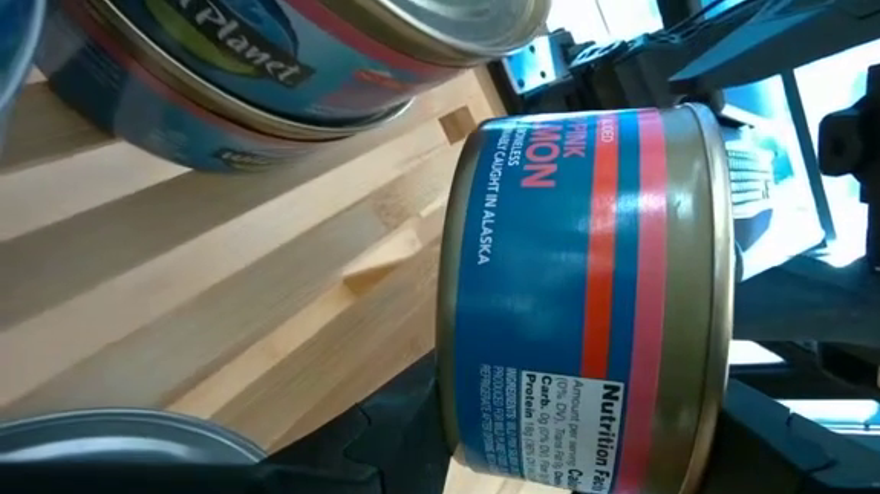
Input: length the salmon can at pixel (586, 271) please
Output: About 6.3cm, I think.
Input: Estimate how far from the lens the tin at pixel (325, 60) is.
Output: Approximately 8.4cm.
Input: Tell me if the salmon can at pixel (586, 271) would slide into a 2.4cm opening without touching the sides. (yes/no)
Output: No
